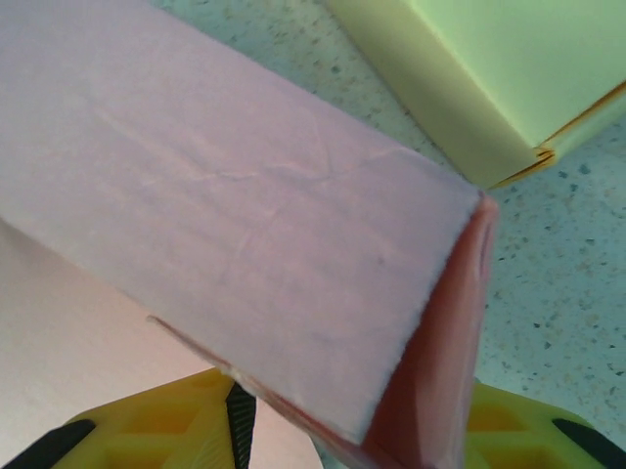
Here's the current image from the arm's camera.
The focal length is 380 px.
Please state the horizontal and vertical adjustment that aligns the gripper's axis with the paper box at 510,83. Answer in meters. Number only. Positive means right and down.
(0.058, -0.063)
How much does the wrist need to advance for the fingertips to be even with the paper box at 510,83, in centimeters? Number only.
5.6
